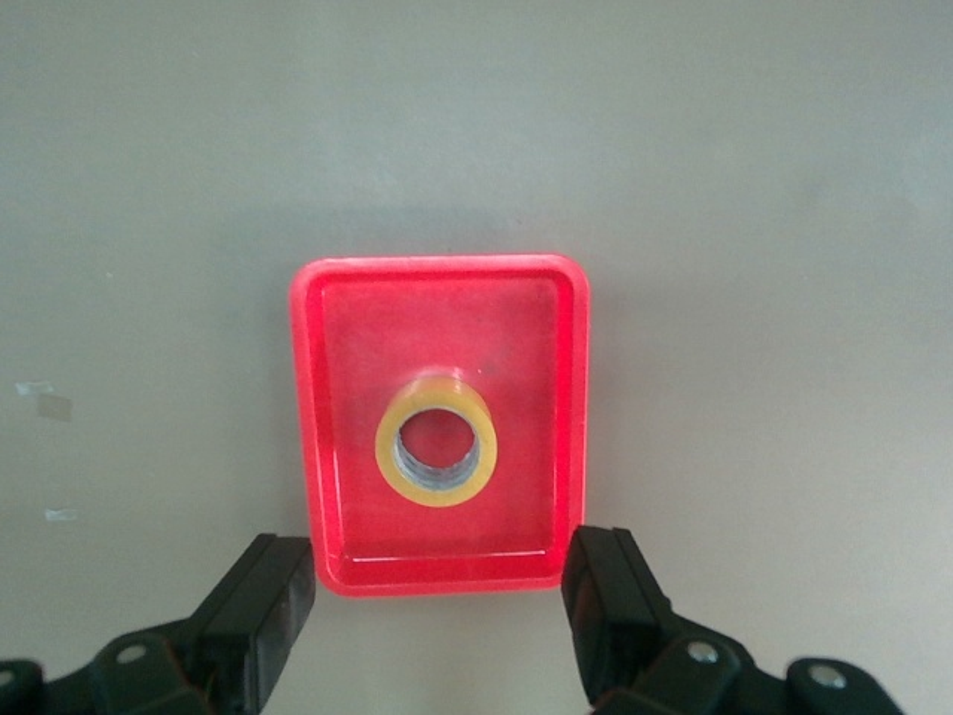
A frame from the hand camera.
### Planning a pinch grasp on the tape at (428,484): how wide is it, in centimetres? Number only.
10.8

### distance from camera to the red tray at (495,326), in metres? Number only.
0.546

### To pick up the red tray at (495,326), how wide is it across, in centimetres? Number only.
26.3

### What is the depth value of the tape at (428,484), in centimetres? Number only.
53.8

